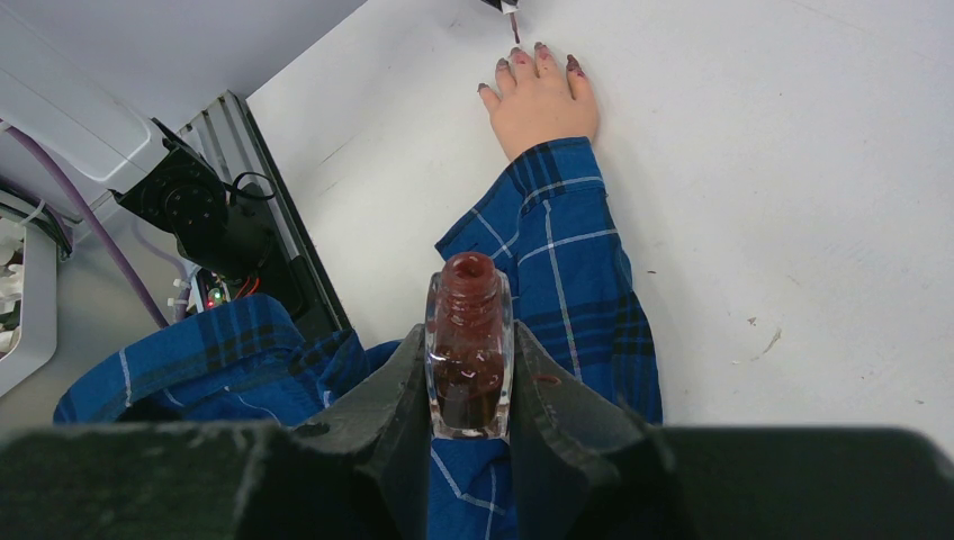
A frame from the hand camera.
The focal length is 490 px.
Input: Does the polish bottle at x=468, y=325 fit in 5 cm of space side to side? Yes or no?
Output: Yes.
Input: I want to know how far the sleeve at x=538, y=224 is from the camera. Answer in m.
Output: 0.32
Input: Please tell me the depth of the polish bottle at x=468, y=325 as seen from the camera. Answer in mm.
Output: 117
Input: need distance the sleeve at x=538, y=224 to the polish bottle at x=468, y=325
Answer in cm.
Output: 22
